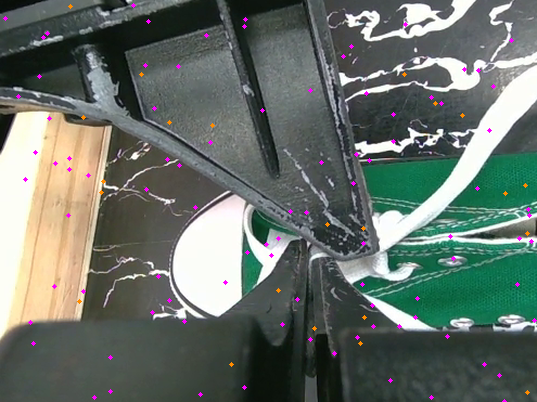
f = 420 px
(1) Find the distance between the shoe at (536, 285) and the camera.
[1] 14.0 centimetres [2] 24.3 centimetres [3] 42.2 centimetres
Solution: 1
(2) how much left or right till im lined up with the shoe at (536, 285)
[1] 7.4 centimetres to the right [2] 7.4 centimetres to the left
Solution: 1
